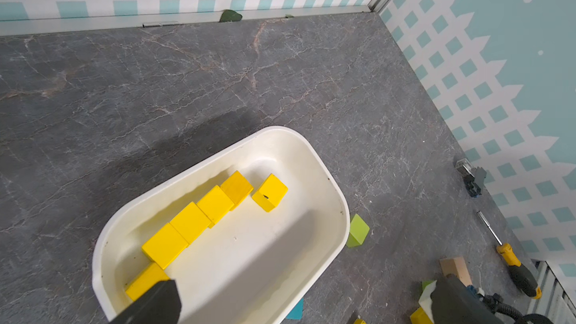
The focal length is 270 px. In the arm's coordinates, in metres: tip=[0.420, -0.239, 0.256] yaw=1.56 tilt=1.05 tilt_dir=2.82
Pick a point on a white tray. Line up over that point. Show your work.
White tray: at (253, 263)
Where the gripper would land: (198, 302)
Gap right in the image ≈ 0.057 m
Gap up in the image ≈ 0.038 m
Image right, in the arm's axes = (cos(yaw), sin(yaw)) = (cos(1.56), sin(1.56)) = (0.011, 1.000)
Image up, in the arm's axes = (-sin(yaw), cos(yaw)) = (-1.000, 0.011)
Move = gap right × image right + gap up × image up = 0.057 × (0.011, 1.000) + 0.038 × (-1.000, 0.011) = (-0.037, 0.057) m
Goal = tip + move = (0.420, -0.239) + (-0.037, 0.057) = (0.383, -0.182) m
Length of the move = √((-0.037)² + 0.057²) = 0.068 m
Lined up to begin with (within 0.02 m)? 0.068 ≥ 0.02, so no
